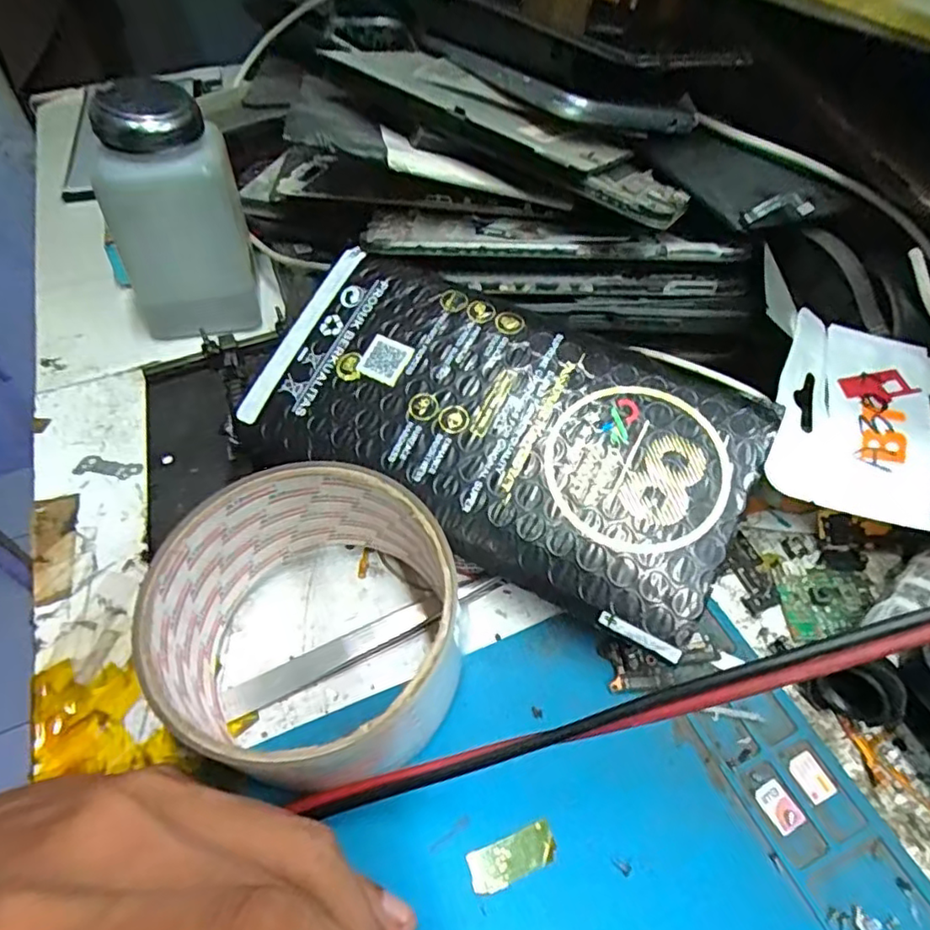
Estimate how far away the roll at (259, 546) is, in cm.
17.9
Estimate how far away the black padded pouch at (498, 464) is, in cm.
20.6
